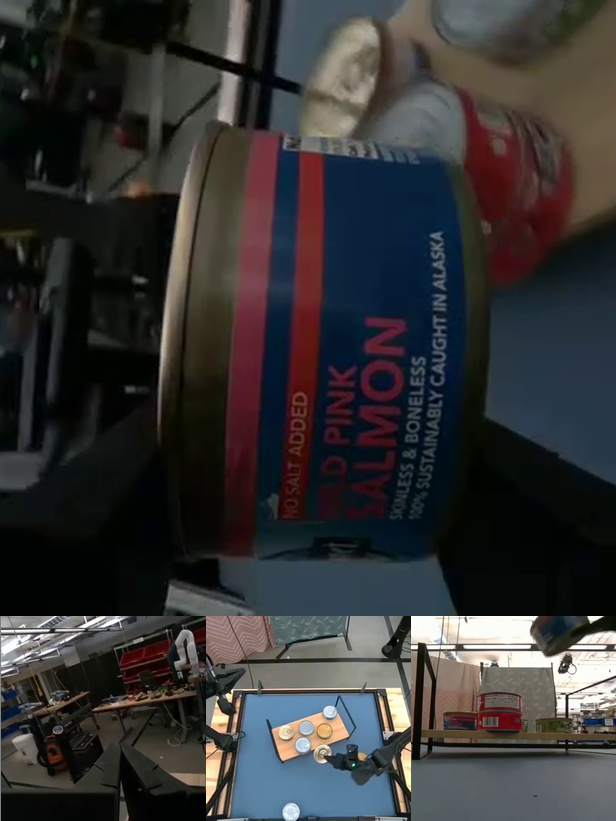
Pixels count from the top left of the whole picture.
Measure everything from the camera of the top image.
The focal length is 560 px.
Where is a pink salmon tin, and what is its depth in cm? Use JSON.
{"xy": [322, 349], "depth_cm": 7.3}
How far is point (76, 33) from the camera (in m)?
4.36
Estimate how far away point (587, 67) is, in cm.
23.2
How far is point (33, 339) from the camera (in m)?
1.23
